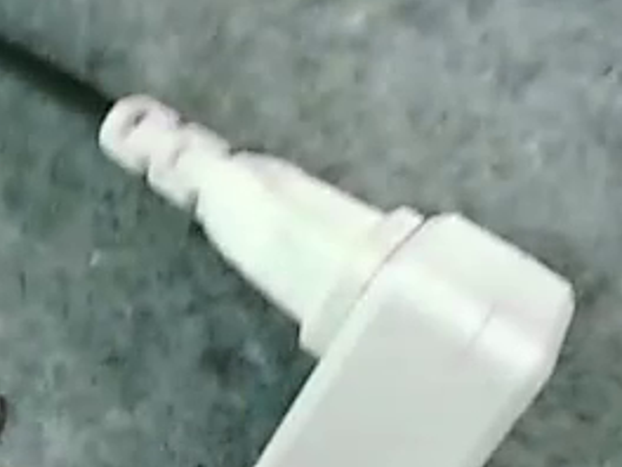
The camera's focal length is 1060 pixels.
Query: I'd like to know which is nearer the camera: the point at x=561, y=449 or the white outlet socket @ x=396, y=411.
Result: The white outlet socket @ x=396, y=411.
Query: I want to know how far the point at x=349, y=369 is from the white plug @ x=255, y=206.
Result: Around 23mm.
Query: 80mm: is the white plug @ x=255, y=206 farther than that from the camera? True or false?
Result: True.
